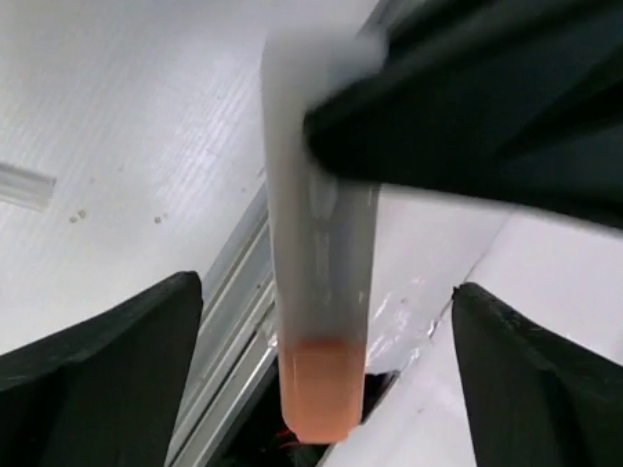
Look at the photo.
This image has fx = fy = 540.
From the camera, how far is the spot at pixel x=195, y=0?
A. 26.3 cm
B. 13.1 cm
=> A.
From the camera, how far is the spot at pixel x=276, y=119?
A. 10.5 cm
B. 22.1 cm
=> A.
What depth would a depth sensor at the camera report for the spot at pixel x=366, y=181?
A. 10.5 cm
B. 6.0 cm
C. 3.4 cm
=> A.
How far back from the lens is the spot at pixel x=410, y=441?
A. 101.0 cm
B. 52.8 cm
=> B.
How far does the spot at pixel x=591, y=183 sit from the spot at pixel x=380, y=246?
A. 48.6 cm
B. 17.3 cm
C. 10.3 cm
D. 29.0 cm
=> D.
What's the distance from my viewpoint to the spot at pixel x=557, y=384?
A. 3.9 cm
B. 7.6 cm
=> B.
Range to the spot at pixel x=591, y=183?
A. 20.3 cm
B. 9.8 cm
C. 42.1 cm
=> B.
